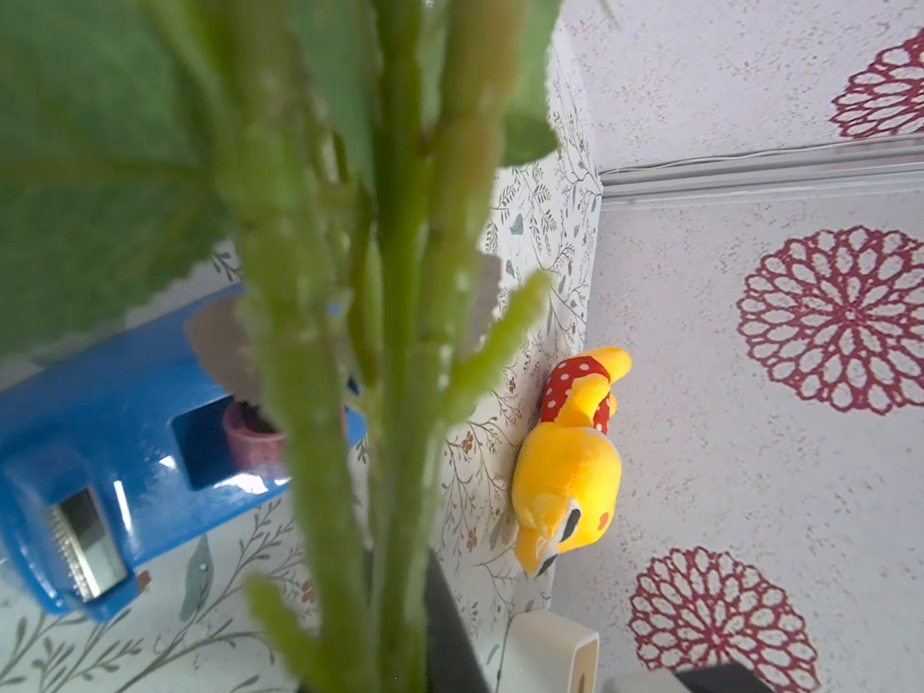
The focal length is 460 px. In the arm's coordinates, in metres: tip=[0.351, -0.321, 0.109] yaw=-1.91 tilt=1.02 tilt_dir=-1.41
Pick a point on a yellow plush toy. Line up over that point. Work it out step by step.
Yellow plush toy: at (568, 465)
Spot straight below the gripper: (226, 495)
Gap right in the picture ≈ 0.297 m
Gap up in the picture ≈ -0.081 m (as if seen from straight overhead; perspective puts the point's pixel above the landing spot)
Picture right, in the arm's axes = (cos(yaw), sin(yaw)) = (cos(-1.91), sin(-1.91)) = (-0.333, -0.943)
Picture up, in the arm's axes = (-sin(yaw), cos(yaw)) = (0.943, -0.333)
Move = gap right * picture right + gap up * picture up = 0.297 * (-0.333, -0.943) + (-0.081) * (0.943, -0.333) = (-0.175, -0.253) m
Goal = tip + move = (0.351, -0.321) + (-0.175, -0.253) = (0.176, -0.574) m
Distance to move = sqrt((-0.175)^2 + (-0.253)^2) = 0.308 m
Lined up already (within 0.02 m)? 0.308 >= 0.02, so no
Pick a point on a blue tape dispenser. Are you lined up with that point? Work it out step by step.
Blue tape dispenser: at (91, 465)
Spot straight below the gripper: (226, 495)
Gap right in the picture ≈ -0.031 m
Gap up in the picture ≈ 0.016 m
Picture right, in the arm's axes = (cos(yaw), sin(yaw)) = (cos(-1.91), sin(-1.91)) = (-0.333, -0.943)
Picture up, in the arm's axes = (-sin(yaw), cos(yaw)) = (0.943, -0.333)
Move = gap right * picture right + gap up * picture up = -0.031 * (-0.333, -0.943) + 0.016 * (0.943, -0.333) = (0.025, 0.024) m
Goal = tip + move = (0.351, -0.321) + (0.025, 0.024) = (0.376, -0.297) m
Distance to move = sqrt(0.025^2 + 0.024^2) = 0.035 m
Lined up (within 0.02 m)? 0.035 >= 0.02, so no
